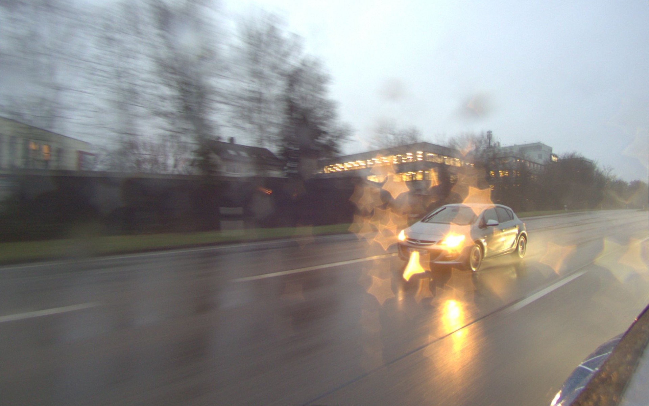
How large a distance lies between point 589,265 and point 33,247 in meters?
15.0

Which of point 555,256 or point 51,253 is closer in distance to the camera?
point 51,253

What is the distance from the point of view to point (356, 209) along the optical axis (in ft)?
79.7

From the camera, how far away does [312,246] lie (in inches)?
422

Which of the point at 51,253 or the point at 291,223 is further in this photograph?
the point at 291,223

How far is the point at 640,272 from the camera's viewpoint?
7056 mm

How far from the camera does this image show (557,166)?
188ft

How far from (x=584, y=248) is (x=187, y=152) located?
1565cm

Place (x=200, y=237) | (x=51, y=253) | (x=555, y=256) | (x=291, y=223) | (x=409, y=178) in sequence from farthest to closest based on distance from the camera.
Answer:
(x=409, y=178) > (x=291, y=223) > (x=200, y=237) > (x=555, y=256) > (x=51, y=253)

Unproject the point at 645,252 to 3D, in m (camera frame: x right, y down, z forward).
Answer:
(9.66, 1.52, 9.97)

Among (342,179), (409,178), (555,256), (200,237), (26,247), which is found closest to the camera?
(555,256)

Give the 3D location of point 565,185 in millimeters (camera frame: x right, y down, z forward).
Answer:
(44166, -2431, 60350)

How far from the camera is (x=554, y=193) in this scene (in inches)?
2250

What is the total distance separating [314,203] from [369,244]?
1278 cm

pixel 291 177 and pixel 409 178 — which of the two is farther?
pixel 409 178

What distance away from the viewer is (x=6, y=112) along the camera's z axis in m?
12.2

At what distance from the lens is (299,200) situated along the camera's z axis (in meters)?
20.0

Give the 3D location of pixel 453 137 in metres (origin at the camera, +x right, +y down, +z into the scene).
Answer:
(18.90, -8.36, 47.65)

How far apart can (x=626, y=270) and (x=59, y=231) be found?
1687cm

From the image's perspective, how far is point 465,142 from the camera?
47.3 metres

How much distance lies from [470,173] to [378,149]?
17.9 metres

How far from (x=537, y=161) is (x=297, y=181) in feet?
177

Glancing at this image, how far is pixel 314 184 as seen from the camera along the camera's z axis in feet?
69.2
